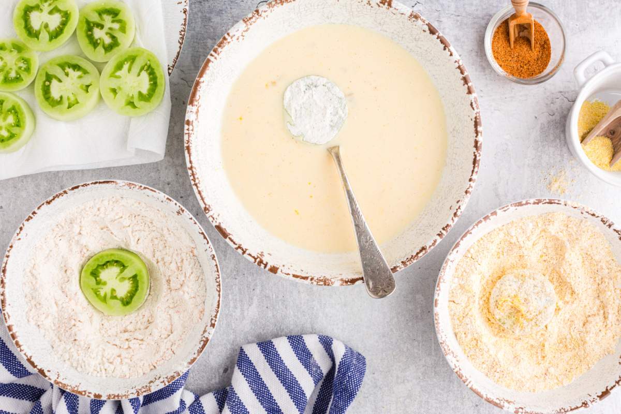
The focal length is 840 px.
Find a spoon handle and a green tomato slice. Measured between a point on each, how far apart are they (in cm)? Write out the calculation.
Spoon handle: pixel (365, 242), depth ≈ 75.4 cm
Green tomato slice: pixel (115, 282), depth ≈ 78.1 cm
Offset across the image ≈ 23.4 cm
Depth offset = 78.1 - 75.4 = 2.7 cm
Total distance = √(offset across the image² + depth offset²) = √(23.4² + 2.7²) = 23.6 cm
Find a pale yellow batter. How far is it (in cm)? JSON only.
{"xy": [366, 138], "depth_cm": 77.9}
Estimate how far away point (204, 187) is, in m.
0.760
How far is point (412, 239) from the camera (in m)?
0.780
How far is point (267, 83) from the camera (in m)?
0.780
